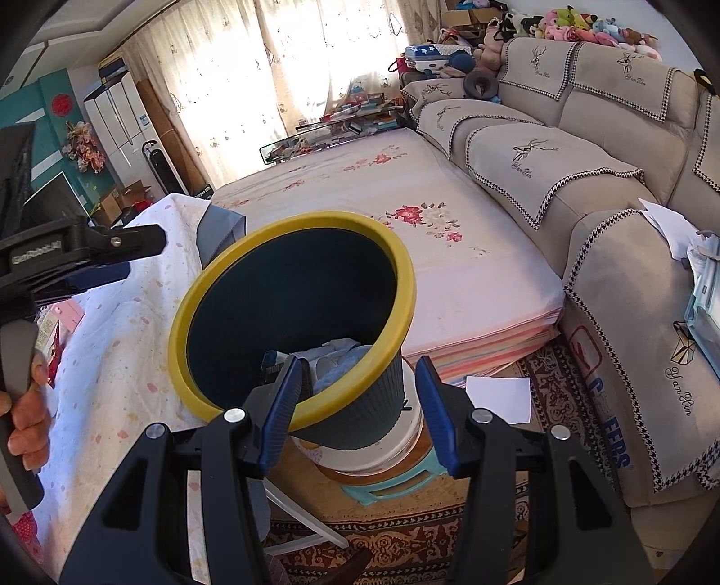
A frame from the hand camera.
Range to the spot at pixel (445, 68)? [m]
1.43 m.
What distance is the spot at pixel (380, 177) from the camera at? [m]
1.44 m.
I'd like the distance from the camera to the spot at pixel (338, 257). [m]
0.31 m.
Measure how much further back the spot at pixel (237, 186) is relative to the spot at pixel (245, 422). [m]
2.04 m.
